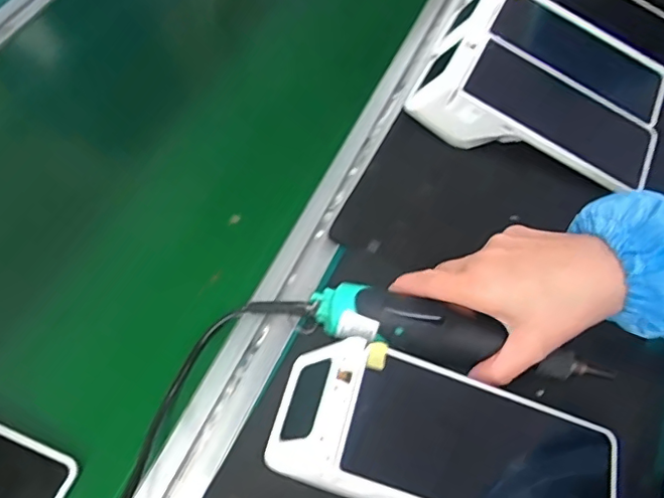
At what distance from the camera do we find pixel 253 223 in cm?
136.4

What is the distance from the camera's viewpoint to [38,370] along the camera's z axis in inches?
54.36

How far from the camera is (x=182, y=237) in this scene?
1393 millimetres

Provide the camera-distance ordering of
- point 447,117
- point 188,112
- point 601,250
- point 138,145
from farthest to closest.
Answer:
point 138,145 > point 188,112 > point 447,117 > point 601,250

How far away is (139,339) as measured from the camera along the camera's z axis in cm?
141.5

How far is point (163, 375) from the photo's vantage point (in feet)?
4.654

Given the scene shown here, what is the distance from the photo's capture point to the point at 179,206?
138.5cm

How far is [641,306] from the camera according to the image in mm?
313

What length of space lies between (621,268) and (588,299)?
0.024 meters

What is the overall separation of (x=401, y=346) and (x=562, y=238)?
0.121m

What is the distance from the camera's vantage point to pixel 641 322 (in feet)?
1.048

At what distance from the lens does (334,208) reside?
0.500 m

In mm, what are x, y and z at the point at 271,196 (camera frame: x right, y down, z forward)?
(-140, -120, 1334)

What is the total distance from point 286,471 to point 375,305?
0.119 metres

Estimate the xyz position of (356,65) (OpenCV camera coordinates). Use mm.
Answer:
(49, -370, 1184)

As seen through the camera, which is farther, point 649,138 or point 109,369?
point 109,369

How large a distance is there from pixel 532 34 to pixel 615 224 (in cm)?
31.1

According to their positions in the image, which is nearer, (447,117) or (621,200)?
(621,200)

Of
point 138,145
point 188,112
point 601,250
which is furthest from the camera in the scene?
point 138,145

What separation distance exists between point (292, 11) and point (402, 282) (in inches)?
35.81

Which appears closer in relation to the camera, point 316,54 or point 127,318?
point 316,54

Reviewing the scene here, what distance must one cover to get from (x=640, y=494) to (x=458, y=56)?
0.353 m

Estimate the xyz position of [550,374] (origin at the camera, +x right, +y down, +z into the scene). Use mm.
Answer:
(148, 85, 379)
